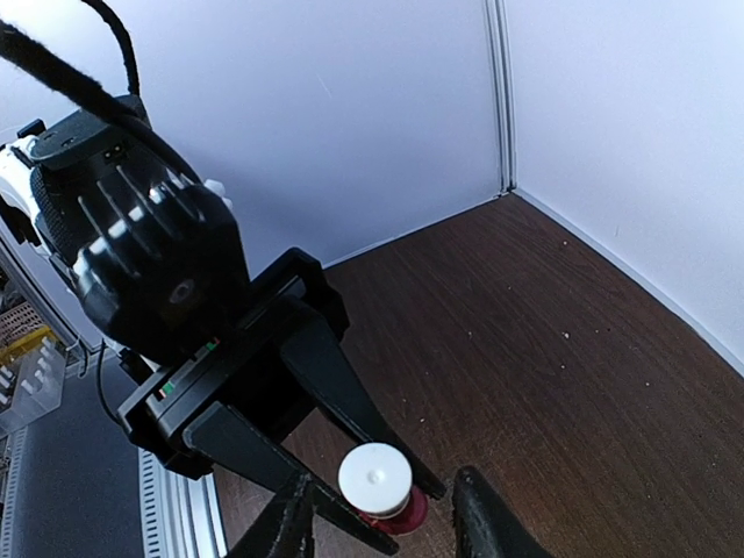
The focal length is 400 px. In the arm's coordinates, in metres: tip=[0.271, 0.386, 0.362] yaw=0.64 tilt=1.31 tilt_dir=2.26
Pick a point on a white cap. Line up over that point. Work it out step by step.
White cap: at (376, 477)
Going straight down, the gripper lands at: (383, 487)
Offset right in the picture ~ 0.003 m
Offset up in the picture ~ -0.007 m, after correcting for the viewing angle (in raw pixels, the point is above the landing spot)
Picture right, in the arm's axes = (cos(yaw), sin(yaw)) = (cos(0.64), sin(0.64)) = (0.802, 0.597)
Picture up, in the arm's axes = (-sin(yaw), cos(yaw)) = (-0.597, 0.802)
Move = offset right * picture right + offset up * picture up = 0.003 * (0.802, 0.597) + (-0.007) * (-0.597, 0.802) = (0.007, -0.004) m
New position = tip + move = (0.271, 0.386) + (0.007, -0.004) = (0.278, 0.382) m
Length of the move = sqrt(0.007**2 + (-0.004)**2) = 0.008 m
Lined up before the move (within 0.02 m)? 0.008 < 0.02, so yes
